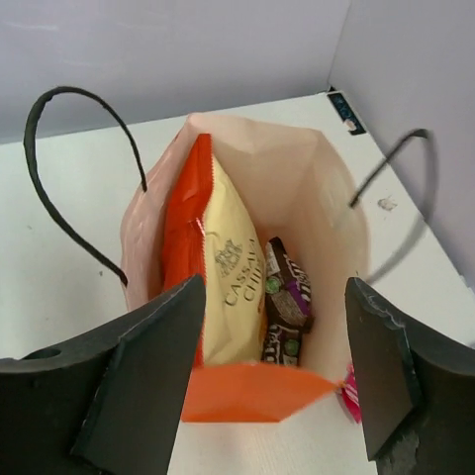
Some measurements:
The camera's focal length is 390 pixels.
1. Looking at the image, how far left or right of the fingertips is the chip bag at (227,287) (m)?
Around 0.047 m left.
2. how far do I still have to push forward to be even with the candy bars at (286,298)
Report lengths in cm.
About 12.6 cm.
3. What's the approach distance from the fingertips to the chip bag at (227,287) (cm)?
9.0 cm more.
